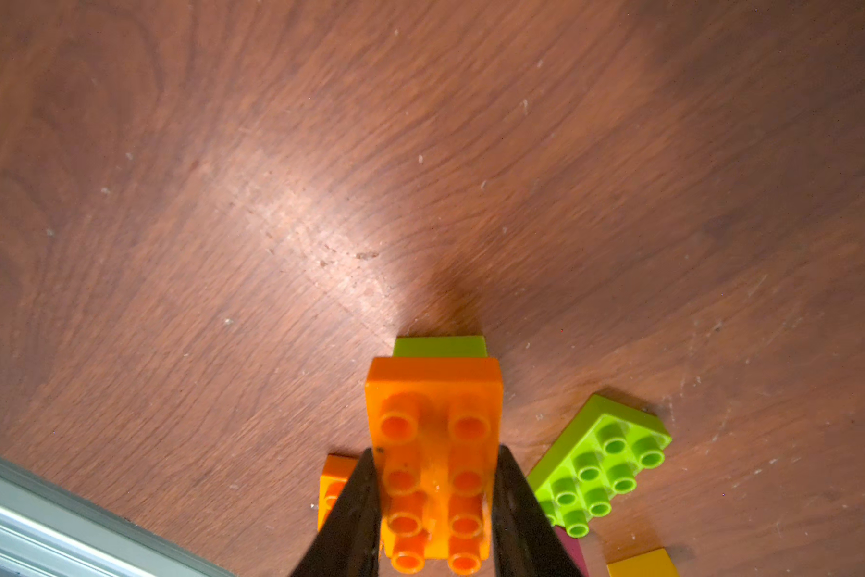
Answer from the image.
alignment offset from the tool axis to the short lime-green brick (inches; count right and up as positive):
[-0.1, +0.8]
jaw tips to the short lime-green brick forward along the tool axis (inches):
1.1
